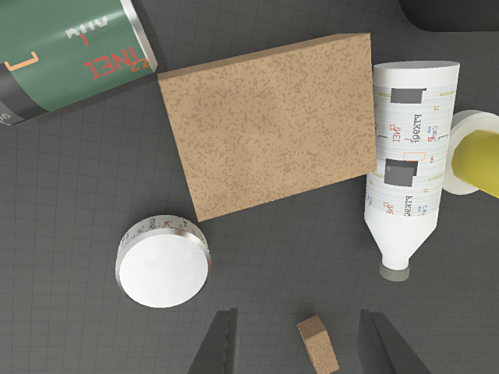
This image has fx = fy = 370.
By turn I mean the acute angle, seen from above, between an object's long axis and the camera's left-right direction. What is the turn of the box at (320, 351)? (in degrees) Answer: 71
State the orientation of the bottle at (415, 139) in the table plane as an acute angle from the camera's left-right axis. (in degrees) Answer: 86
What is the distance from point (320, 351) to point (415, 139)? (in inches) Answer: 10.4
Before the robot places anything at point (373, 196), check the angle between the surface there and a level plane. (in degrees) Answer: 84
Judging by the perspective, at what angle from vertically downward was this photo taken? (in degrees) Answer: 26
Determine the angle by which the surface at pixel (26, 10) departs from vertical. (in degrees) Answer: 57
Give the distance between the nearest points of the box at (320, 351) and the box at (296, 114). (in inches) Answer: 7.6
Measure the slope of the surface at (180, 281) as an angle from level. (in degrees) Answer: 0
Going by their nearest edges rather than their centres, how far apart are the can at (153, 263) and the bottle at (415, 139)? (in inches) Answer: 6.3
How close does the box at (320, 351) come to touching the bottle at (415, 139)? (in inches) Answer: 3.5
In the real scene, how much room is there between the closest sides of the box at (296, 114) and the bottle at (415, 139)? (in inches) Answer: 0.4
